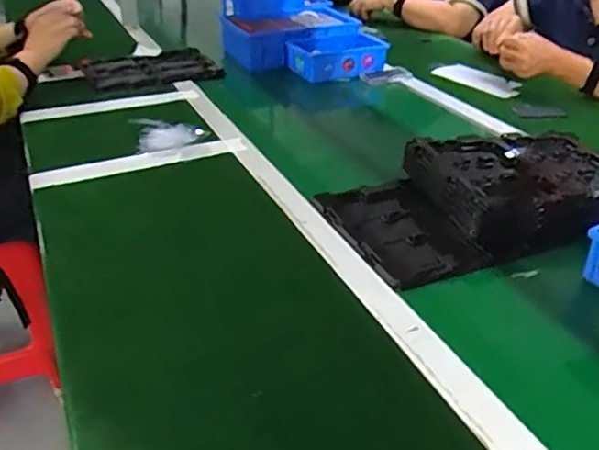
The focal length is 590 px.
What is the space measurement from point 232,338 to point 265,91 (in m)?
0.573

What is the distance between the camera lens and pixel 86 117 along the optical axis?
1071 mm

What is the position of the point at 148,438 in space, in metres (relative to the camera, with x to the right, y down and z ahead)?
(-0.126, 0.178, 0.496)

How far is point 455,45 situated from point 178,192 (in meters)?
0.844

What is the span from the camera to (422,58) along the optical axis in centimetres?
143.1

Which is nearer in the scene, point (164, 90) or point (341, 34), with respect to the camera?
point (164, 90)

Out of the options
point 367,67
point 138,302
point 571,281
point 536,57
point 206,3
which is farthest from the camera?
point 206,3

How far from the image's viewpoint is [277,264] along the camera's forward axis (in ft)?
3.436

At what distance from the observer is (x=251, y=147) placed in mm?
1001

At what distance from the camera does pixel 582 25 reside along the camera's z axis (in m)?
1.410

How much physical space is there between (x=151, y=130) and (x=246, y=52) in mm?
446

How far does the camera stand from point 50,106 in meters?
1.052

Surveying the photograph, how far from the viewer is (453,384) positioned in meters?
0.552

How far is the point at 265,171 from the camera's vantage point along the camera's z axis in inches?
36.76

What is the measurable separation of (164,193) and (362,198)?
0.317 metres

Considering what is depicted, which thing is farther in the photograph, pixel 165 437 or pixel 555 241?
pixel 555 241

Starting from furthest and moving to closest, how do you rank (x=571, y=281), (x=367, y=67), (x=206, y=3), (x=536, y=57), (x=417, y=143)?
(x=206, y=3) > (x=367, y=67) > (x=536, y=57) > (x=417, y=143) > (x=571, y=281)

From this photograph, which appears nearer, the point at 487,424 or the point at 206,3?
the point at 487,424

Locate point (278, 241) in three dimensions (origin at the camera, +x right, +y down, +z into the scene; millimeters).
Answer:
(-36, 28, 1025)

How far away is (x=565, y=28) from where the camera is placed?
1421 millimetres

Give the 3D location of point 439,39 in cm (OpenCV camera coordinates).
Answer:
(34.1, -45.1, 144.3)

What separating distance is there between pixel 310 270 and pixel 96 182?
392 millimetres

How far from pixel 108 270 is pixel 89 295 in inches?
2.15
